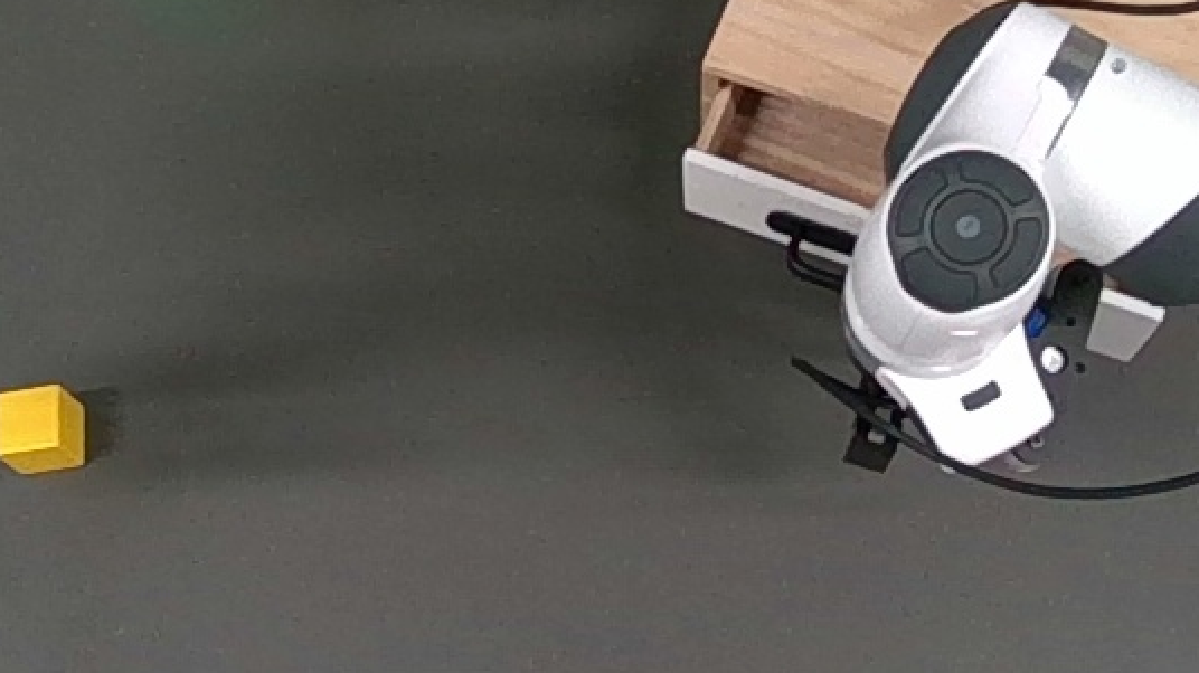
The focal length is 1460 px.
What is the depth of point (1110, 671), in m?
1.02
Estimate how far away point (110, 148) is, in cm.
119.6
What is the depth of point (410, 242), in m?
1.16
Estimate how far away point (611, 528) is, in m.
1.07
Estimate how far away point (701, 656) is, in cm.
103.4
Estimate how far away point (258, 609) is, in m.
1.06
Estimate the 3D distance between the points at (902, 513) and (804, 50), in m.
0.34
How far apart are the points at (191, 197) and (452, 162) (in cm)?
21.4
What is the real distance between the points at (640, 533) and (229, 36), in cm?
54.9
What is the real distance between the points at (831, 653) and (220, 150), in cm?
62.7
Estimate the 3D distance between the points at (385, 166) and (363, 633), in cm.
37.7
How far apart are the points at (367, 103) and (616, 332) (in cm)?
28.9
